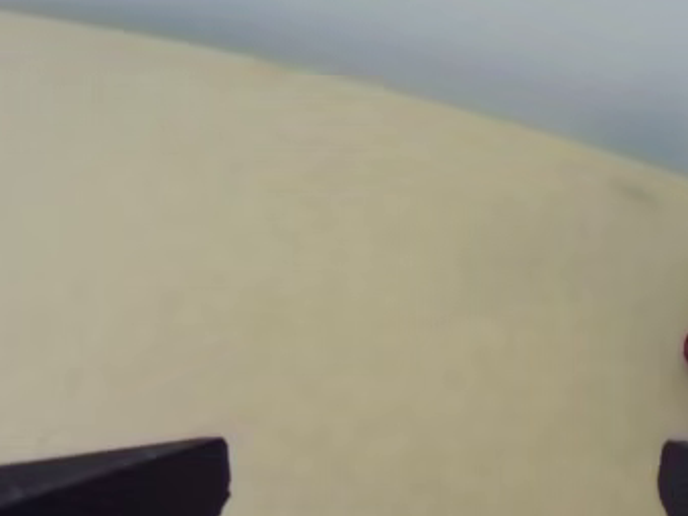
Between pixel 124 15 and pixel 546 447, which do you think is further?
pixel 124 15

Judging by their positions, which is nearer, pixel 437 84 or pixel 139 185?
pixel 139 185

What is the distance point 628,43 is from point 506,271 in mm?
222

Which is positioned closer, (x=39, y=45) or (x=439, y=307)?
(x=439, y=307)

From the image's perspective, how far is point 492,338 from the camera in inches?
14.21

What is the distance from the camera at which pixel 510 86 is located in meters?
0.543

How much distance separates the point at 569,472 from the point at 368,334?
12.5 cm

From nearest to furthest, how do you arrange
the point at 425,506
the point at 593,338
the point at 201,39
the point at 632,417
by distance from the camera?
the point at 425,506 < the point at 632,417 < the point at 593,338 < the point at 201,39

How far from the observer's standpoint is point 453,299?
38.1cm

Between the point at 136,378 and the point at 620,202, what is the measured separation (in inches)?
12.76

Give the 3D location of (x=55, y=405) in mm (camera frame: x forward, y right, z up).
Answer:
(332, -150, -73)

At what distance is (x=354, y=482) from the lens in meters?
0.302

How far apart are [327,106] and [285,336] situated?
22.6 cm

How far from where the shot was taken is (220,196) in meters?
0.448

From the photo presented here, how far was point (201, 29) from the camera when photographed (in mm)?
640

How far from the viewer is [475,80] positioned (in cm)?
55.4

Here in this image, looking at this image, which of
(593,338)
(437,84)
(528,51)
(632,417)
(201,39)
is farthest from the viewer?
(201,39)

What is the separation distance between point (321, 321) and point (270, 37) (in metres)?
0.342

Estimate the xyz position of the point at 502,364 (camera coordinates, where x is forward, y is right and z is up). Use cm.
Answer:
(34.8, 8.1, -5.5)

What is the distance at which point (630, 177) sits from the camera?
0.465 meters

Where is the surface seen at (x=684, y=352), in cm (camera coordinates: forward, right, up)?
(33.7, 18.0, -5.0)

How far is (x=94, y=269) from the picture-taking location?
15.84 inches

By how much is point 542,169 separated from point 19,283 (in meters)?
0.353
